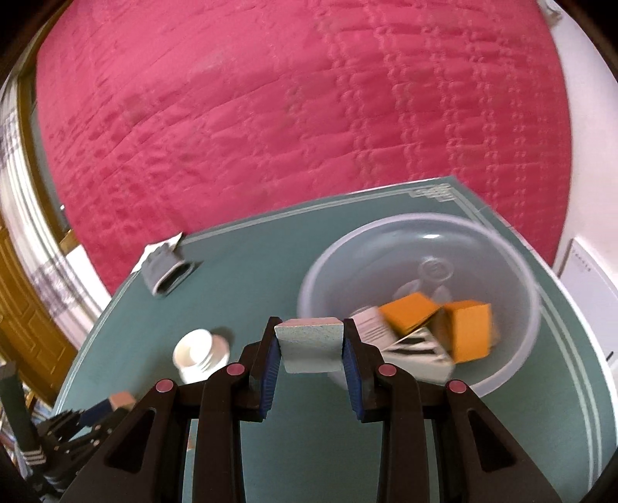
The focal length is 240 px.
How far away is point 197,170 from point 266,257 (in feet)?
0.916

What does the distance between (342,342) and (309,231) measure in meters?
0.285

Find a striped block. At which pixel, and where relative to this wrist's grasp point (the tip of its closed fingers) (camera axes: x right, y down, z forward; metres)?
(419,354), offset (0.074, 0.027, 0.013)

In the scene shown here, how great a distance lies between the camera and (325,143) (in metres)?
0.414

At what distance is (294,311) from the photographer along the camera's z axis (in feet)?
0.826

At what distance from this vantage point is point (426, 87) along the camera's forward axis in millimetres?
319

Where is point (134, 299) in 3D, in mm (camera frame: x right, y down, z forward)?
(-343, 74, 372)

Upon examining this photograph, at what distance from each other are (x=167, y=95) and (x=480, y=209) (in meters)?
0.633

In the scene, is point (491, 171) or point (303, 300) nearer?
point (303, 300)

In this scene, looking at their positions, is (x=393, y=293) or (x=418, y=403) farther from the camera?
(x=393, y=293)

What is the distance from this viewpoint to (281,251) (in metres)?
0.354

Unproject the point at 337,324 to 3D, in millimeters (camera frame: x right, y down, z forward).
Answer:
(12, 27, 102)

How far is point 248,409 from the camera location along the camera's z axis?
0.211 feet

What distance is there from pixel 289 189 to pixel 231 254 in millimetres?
181

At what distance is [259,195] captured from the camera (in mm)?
480

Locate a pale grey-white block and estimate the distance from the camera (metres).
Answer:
(309,342), 0.105 metres

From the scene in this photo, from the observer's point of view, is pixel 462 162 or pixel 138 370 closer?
pixel 138 370

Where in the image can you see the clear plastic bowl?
(513, 266)

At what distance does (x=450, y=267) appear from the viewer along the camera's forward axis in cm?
22.7

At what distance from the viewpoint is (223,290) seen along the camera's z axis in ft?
1.041
